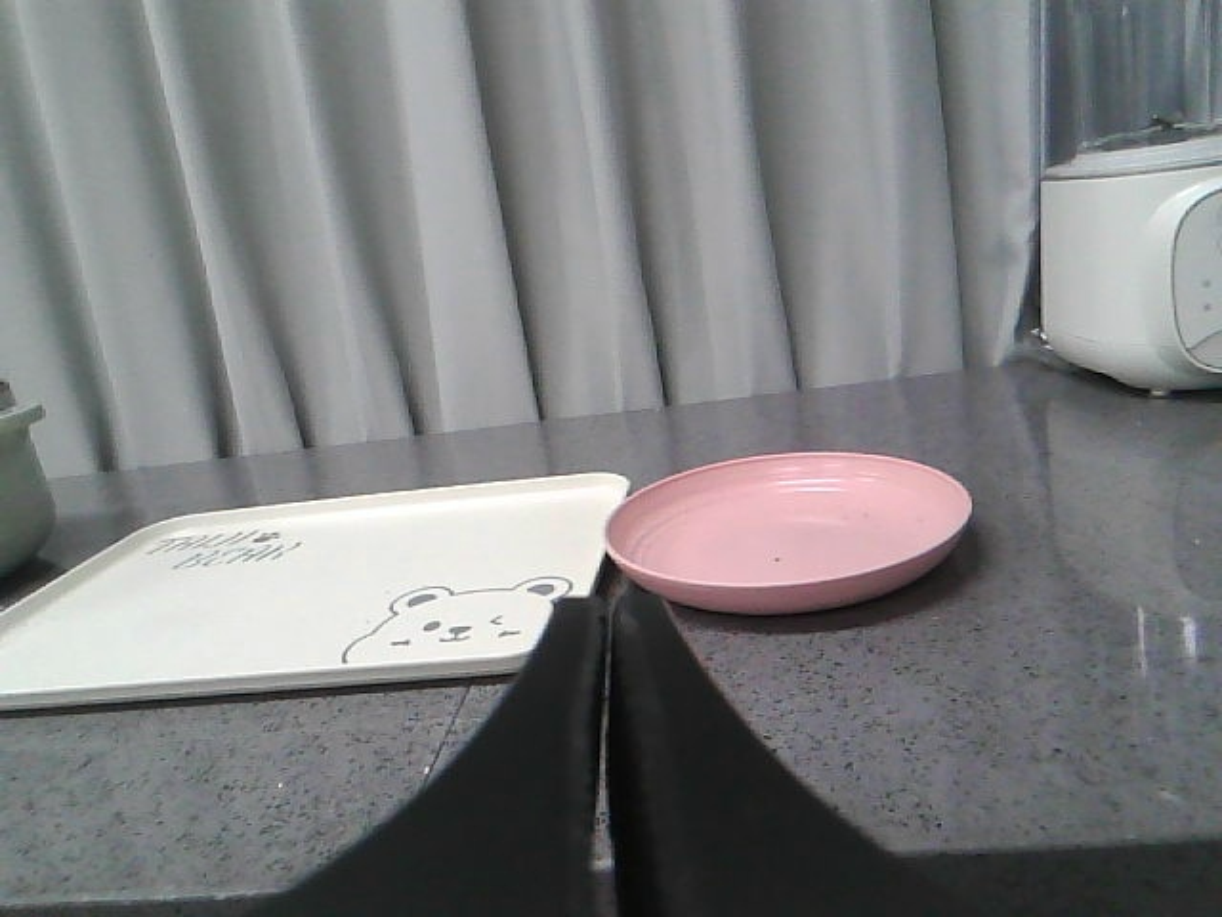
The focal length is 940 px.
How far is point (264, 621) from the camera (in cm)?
53.4
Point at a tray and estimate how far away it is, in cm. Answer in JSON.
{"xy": [413, 583], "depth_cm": 55.4}
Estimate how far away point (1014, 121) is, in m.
0.828
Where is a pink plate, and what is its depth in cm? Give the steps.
Position in the image: (791, 533)
Edge pixels: (607, 543), (964, 523)
Apparent size = sqrt((964 - 607)^2 + (543 - 523)^2) = 358 px
Real size: about 18.5 cm
Depth = focal length * real size / apparent size = 940 * 18.5 / 358 = 48.6 cm
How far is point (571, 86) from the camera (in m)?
0.859
